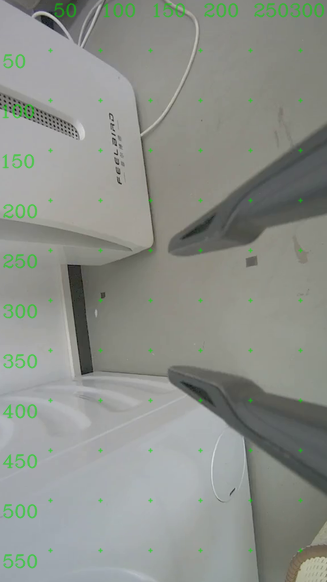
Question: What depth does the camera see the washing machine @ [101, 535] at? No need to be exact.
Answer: 0.25 m.

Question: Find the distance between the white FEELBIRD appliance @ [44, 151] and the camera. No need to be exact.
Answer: 0.45 m.

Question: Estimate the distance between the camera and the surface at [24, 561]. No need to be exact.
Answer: 0.20 m.

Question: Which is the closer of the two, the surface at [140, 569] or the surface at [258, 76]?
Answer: The surface at [140, 569].

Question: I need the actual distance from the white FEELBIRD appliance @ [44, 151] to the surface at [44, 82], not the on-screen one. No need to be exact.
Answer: 0.12 m.

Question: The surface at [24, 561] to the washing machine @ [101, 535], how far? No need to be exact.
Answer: 0.08 m.

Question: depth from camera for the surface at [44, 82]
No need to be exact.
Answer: 0.47 m.

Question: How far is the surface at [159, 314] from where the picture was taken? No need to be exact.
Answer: 0.66 m.

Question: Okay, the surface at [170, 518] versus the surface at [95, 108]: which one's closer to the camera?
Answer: The surface at [170, 518].

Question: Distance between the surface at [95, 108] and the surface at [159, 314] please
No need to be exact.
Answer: 0.43 m.

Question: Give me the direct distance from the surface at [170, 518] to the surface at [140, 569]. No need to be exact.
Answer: 0.06 m.

